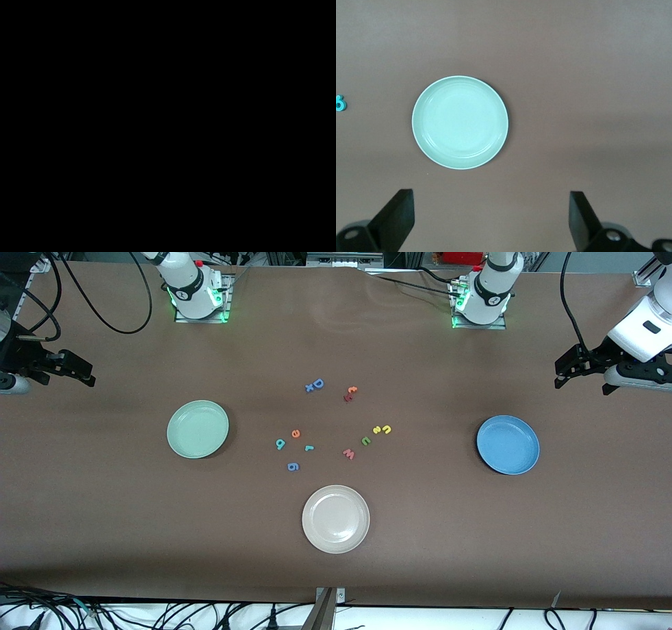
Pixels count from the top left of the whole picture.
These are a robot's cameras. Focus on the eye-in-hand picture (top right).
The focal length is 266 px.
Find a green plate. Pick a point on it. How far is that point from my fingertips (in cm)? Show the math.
Where the fingertips would meet: pixel (494, 196), depth ≈ 16.4 cm
Green plate: pixel (460, 122), depth ≈ 56.6 cm
Ahead = object depth - fingertip depth = 56.6 - 16.4 = 40.2 cm
Right of the fingertips ≈ -9.9 cm
Down from the fingertips ≈ -1.3 cm
Total distance = √(ahead² + right² + down²) = √(40.2² + (-9.9)² + (-1.3)²) = 41.4 cm
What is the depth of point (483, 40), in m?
0.546
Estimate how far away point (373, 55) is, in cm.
54.9
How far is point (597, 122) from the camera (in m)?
0.574
